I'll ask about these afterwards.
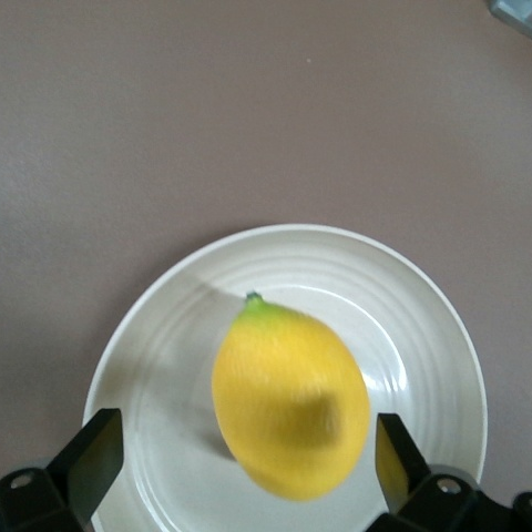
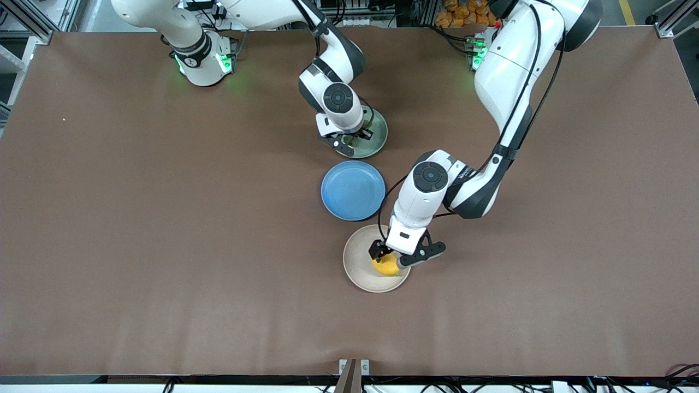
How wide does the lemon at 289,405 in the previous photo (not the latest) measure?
72 mm.

